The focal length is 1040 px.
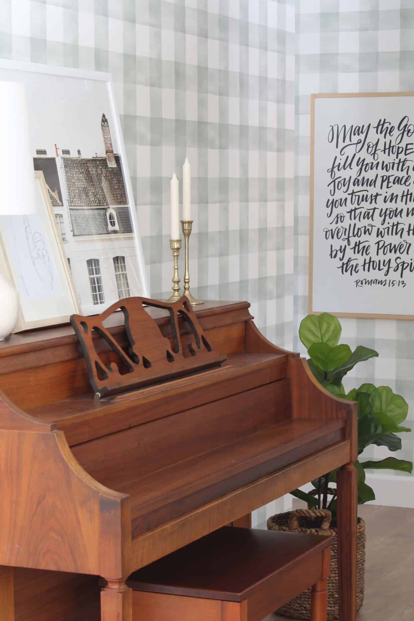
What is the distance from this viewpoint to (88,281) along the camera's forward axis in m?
2.77

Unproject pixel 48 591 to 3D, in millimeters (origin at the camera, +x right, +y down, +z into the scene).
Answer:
(-356, 633, 2331)

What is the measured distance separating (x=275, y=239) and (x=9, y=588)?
2.23 meters

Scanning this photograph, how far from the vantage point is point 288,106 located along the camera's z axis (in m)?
4.16

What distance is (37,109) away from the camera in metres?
2.65

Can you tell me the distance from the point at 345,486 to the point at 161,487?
3.57 feet

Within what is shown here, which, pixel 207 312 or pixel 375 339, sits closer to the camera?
pixel 207 312

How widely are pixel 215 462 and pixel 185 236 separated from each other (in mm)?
798

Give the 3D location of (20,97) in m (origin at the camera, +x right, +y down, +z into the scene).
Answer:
(-0.38, -0.44, 2.15)

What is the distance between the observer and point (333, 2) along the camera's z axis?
15.9ft

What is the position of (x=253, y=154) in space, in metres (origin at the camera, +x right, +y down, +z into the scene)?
(0.17, -0.58, 3.91)

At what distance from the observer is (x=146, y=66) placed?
3.24 meters

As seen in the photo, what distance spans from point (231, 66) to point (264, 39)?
297mm

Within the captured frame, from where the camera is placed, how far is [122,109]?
10.3 feet

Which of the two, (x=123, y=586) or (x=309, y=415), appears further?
(x=309, y=415)

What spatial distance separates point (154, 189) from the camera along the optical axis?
10.9ft

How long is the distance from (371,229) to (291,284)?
0.81 metres

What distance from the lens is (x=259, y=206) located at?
13.1 feet

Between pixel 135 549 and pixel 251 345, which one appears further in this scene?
pixel 251 345

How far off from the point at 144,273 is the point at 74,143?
0.45m

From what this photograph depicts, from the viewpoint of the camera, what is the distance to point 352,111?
4867mm

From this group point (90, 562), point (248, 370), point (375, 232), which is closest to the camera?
point (90, 562)

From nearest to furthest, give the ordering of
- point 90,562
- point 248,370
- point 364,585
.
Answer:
1. point 90,562
2. point 248,370
3. point 364,585
